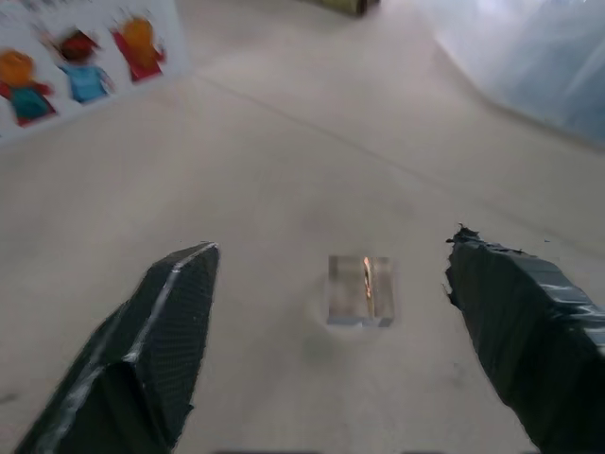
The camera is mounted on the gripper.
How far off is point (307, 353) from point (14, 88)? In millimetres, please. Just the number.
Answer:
231
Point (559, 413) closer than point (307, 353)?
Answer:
yep
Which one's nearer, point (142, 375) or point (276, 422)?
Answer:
point (142, 375)
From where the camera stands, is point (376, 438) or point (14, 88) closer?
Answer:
point (376, 438)
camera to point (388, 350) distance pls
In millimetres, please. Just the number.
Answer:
158
